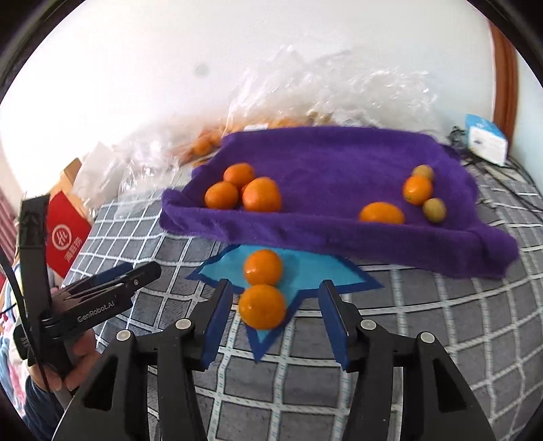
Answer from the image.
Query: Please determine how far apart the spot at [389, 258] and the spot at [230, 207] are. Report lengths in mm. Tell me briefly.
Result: Straight-line distance, the spot at [389, 258] to the spot at [230, 207]: 173 millimetres.
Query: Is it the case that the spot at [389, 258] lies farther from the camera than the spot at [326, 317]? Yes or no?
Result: Yes.
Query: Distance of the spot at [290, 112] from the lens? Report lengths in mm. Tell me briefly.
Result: The spot at [290, 112] is at a depth of 358 millimetres.
